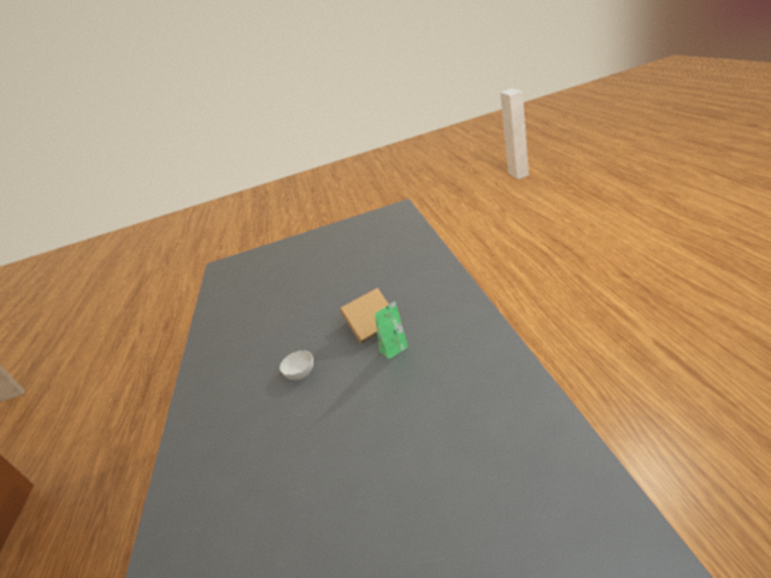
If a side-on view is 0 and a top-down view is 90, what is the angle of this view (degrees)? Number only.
32
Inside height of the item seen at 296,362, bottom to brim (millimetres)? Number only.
24
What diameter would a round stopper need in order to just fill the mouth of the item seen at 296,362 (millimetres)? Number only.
77
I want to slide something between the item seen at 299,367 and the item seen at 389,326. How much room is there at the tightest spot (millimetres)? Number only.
159
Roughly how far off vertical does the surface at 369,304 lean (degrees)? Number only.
53
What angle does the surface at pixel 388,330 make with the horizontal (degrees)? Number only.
90
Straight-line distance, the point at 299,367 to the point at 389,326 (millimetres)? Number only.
252
